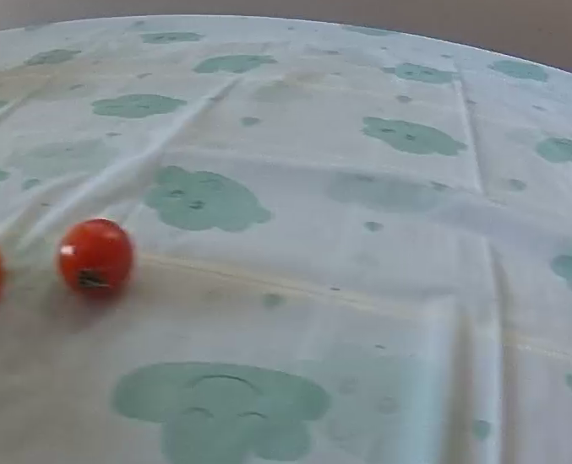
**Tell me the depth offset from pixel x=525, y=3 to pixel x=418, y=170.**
-36.1 centimeters

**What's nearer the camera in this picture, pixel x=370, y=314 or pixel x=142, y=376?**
Pixel x=142, y=376

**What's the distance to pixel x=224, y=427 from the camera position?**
15.4 centimeters

